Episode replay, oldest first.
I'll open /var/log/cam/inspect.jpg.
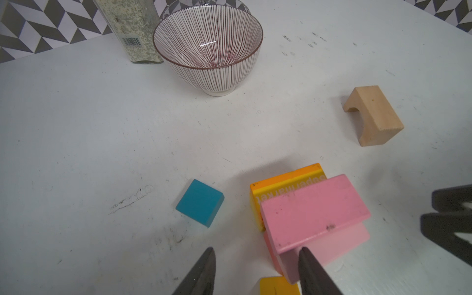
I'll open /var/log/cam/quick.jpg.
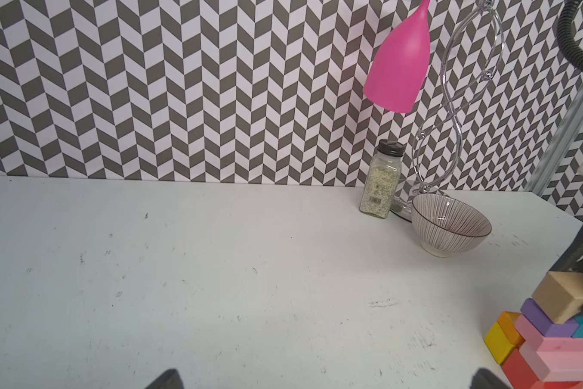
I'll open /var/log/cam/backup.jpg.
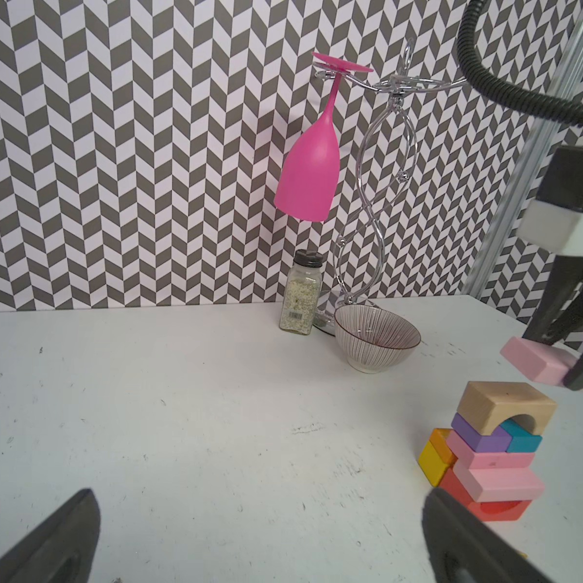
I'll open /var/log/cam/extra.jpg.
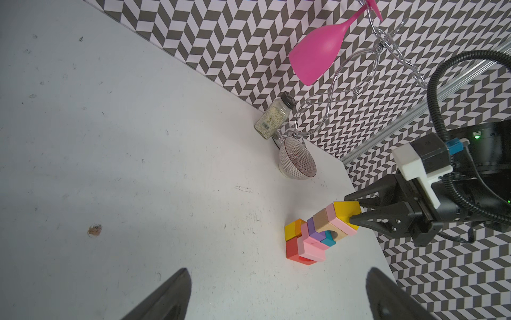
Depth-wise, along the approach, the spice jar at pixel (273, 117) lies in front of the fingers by forty centimetres.
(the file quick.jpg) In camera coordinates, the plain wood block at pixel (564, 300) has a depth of twenty-four centimetres.
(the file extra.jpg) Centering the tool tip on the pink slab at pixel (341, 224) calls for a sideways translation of eleven centimetres right.
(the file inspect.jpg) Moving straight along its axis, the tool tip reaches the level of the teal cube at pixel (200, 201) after five centimetres.
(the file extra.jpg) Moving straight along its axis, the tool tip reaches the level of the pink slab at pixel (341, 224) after seventeen centimetres.
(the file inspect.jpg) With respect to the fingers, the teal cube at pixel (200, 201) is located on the left.
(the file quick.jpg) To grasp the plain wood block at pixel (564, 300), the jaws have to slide right.
